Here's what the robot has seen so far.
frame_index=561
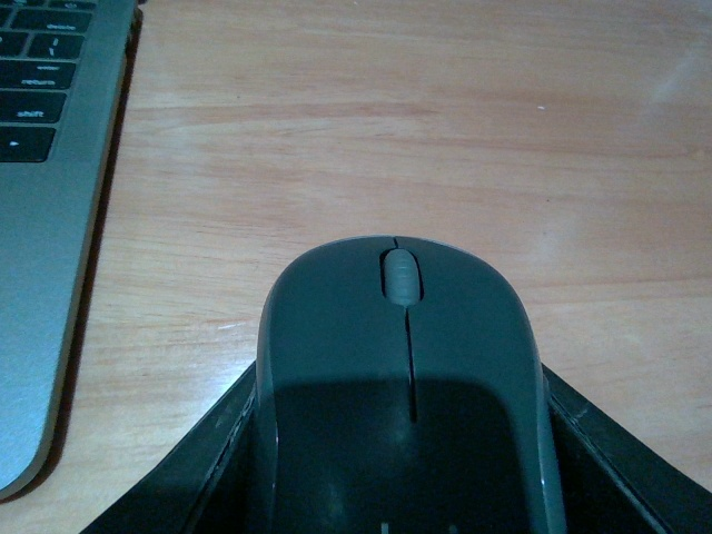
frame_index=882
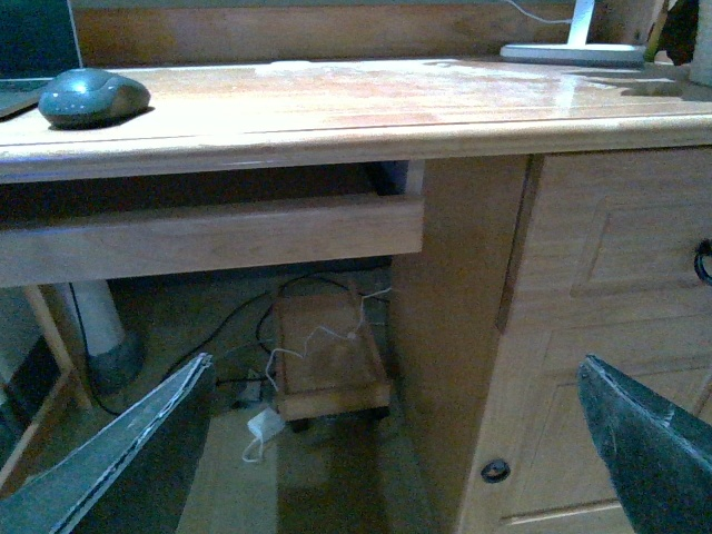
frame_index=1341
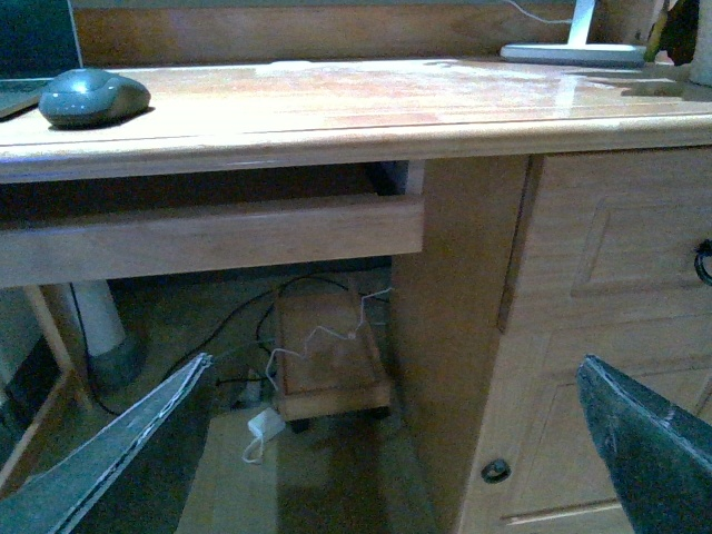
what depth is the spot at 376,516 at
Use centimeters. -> 82.6 cm.
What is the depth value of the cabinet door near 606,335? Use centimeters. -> 47.9 cm.
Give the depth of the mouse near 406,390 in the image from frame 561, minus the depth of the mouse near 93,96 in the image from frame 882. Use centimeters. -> -25.0 cm.
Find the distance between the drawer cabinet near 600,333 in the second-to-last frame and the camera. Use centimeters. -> 47.6 cm.
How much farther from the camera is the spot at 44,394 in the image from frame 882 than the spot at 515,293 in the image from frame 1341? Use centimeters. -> 57.3 cm.
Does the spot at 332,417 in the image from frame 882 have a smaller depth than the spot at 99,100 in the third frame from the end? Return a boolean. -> False
